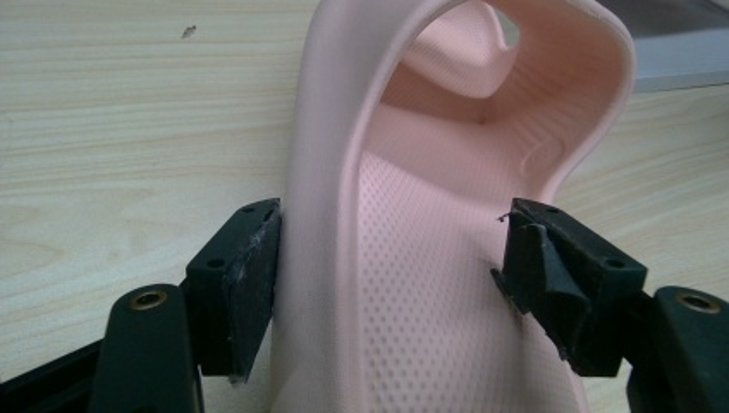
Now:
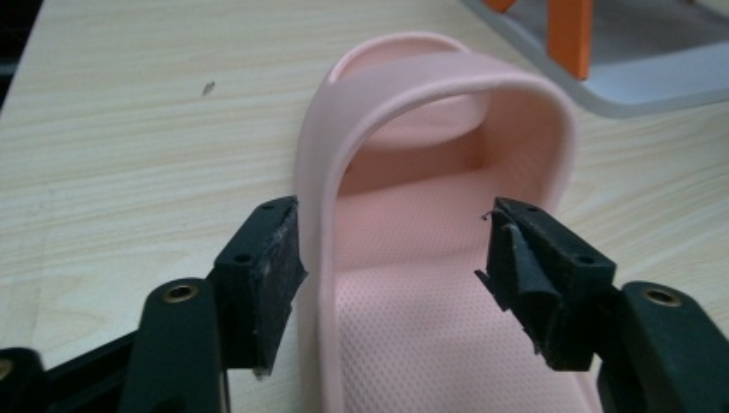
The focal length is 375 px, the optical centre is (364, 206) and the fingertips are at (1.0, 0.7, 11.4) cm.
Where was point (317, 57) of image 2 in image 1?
[307, 10]
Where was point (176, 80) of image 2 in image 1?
[154, 20]
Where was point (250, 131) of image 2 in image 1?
[231, 77]
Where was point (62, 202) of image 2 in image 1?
[21, 132]
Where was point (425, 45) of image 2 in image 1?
out of view
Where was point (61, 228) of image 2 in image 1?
[18, 158]
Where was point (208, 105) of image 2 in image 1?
[188, 48]
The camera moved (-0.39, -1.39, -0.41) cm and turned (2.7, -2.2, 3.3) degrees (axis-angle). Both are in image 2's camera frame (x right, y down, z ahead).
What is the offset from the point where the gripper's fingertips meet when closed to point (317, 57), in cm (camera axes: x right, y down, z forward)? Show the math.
In image 1: (307, 10)
Lens distortion: small
Corrected for the turn = (307, 10) rotated by (-2.7, 2.2, -3.3) degrees = (312, 36)
Parallax in y = 36 - 57 = -21 px
Pixels from centre = 36 - 206 = -170 px
Depth = (focal length × move down - pixels from centre × move ahead) / parallax = (375 × (-1.39) - (-170) × (-0.41)) / (-21) = (-521.25 - 69.7) / (-21) = -590.95 / (-21) = 28.1 cm
Right of the camera = (x - centre x) × depth / focal length = (317 - 364) × 28.1 / 375 = -3.5 cm
Down from the camera = (y - centre y) × depth / focal length = (57 - 206) × 28.1 / 375 = -11.2 cm
Offset = (right, down, depth) - fingertips = (-3.5, -11.2, 28.1) - (1.0, 0.7, 11.4) = (-4.5, -11.9, 16.7) cm
Is that point where the fingertips would close? no
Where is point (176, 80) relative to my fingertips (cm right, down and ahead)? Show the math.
In image 1: (154, 20)
Lens distortion: small
Corrected for the turn = (154, 20) rotated by (-2.7, 2.2, -3.3) degrees = (167, 56)
Parallax in y = 56 - 80 = -24 px
Pixels from centre = 56 - 206 = -150 px
Depth = (focal length × move down - pixels from centre × move ahead) / parallax = (375 × (-1.39) - (-150) × (-0.41)) / (-24) = (-521.25 - 61.5) / (-24) = -582.75 / (-24) = 24.3 cm
Right of the camera ≈ -12.4 cm
Down from the camera ≈ -8.3 cm
Offset = (right, down, depth) - fingertips = (-12.4, -8.3, 24.3) - (1.0, 0.7, 11.4) = (-13.4, -9.0, 12.9) cm
Is that point where the fingertips would close? no
